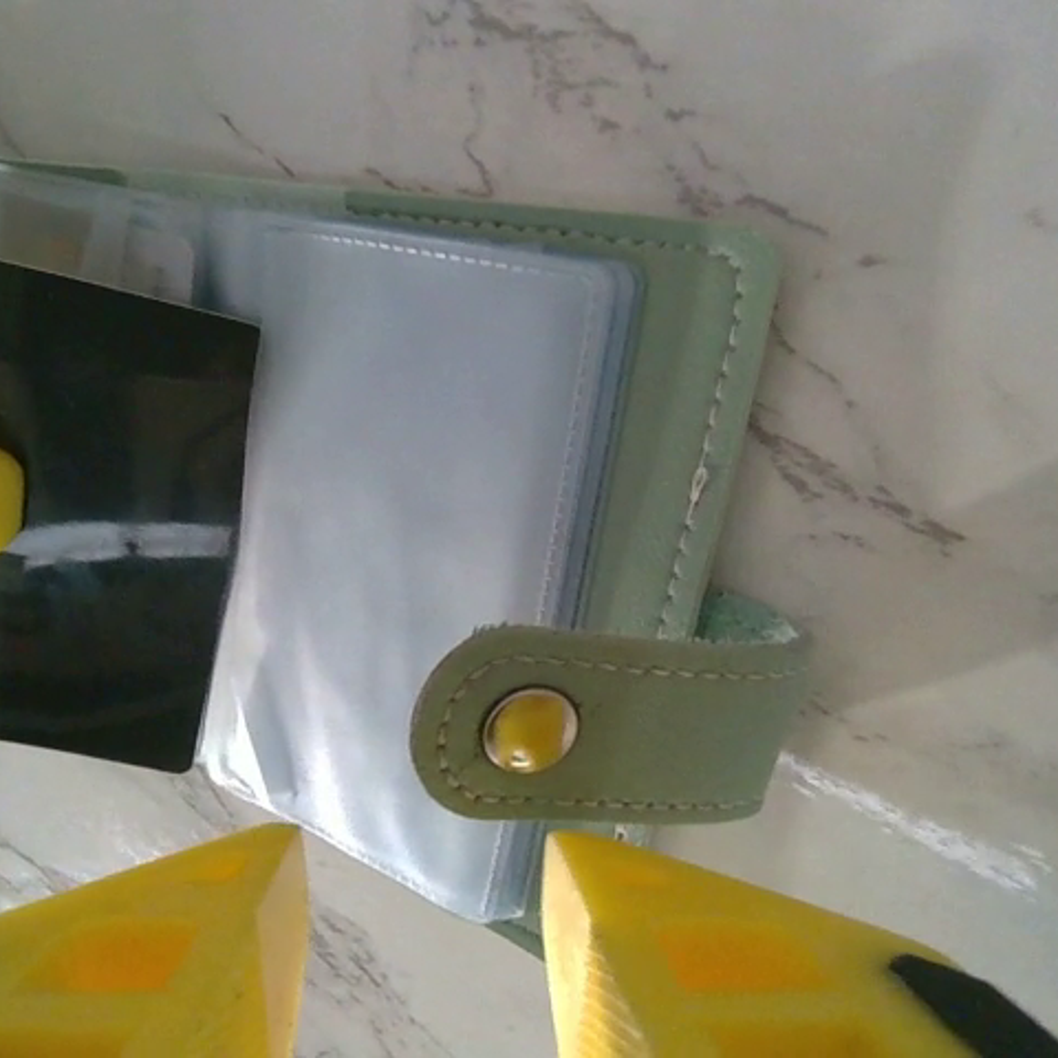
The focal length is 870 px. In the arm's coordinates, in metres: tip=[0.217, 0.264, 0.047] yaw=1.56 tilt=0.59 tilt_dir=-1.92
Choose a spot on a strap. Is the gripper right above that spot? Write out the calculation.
Strap: pixel (620, 724)
Where the gripper would land: (566, 734)
Offset right in the image ≈ 0.017 m
Offset up in the image ≈ 0.017 m
Image right, in the arm's axes = (cos(yaw), sin(yaw)) = (cos(1.56), sin(1.56)) = (0.011, 1.000)
Image up, in the arm's axes = (-sin(yaw), cos(yaw)) = (-1.000, 0.011)
Move = offset right × image right + offset up × image up = 0.017 × (0.011, 1.000) + 0.017 × (-1.000, 0.011) = (-0.017, 0.017) m
New position = tip + move = (0.217, 0.264) + (-0.017, 0.017) = (0.200, 0.281) m
Length of the move = √((-0.017)² + 0.017²) = 0.024 m
Lined up (within 0.02 m)? 0.024 ≥ 0.02, so no
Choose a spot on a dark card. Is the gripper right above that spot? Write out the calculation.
Dark card: pixel (124, 532)
Where the gripper would land: (566, 734)
Offset right in the image ≈ -0.068 m
Offset up in the image ≈ 0.025 m
Image right, in the arm's axes = (cos(yaw), sin(yaw)) = (cos(1.56), sin(1.56)) = (0.011, 1.000)
Image up, in the arm's axes = (-sin(yaw), cos(yaw)) = (-1.000, 0.011)
Move = offset right × image right + offset up × image up = -0.068 × (0.011, 1.000) + 0.025 × (-1.000, 0.011) = (-0.026, -0.068) m
New position = tip + move = (0.217, 0.264) + (-0.026, -0.068) = (0.191, 0.196) m
Length of the move = √((-0.026)² + (-0.068)²) = 0.073 m
Lined up (within 0.02 m)? 0.073 ≥ 0.02, so no
